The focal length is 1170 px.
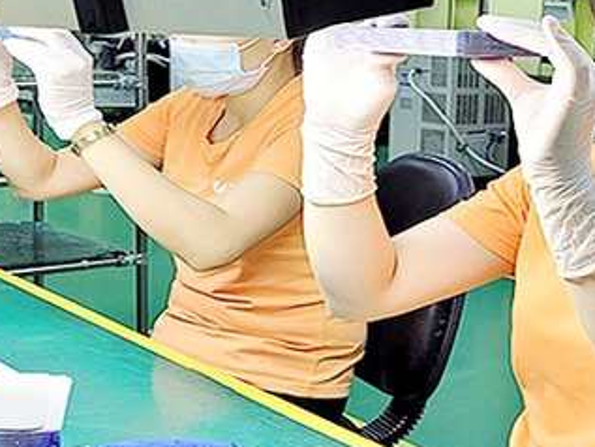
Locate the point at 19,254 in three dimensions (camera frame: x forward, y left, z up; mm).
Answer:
(3261, 769, -85)

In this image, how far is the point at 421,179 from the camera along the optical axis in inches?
78.2

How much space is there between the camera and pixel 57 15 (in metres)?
1.02

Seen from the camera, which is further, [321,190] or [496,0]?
[496,0]

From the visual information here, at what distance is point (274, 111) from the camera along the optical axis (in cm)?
194

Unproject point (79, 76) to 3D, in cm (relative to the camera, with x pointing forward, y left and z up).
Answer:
(181, 34, 23)

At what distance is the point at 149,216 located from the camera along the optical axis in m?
1.84

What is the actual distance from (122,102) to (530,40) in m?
3.22

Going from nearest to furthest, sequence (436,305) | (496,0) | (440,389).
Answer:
(436,305) < (440,389) < (496,0)

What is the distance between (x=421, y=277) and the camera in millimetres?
1502

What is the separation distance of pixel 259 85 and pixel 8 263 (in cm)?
137

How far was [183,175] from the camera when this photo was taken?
206cm

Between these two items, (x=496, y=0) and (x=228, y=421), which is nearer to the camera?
(x=228, y=421)

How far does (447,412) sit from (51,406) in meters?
2.43

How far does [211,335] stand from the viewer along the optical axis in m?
1.93

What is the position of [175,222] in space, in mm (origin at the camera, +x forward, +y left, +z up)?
(1820, 189, 2)

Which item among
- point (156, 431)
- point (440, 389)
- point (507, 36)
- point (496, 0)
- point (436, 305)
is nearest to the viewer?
point (507, 36)

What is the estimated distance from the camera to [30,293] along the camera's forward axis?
1922 millimetres

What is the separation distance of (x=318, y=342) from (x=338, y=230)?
0.49m

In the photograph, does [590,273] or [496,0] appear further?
[496,0]

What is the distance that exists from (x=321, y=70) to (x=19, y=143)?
1026 millimetres

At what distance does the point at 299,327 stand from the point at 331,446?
0.61 meters

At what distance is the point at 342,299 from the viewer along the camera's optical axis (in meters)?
1.50
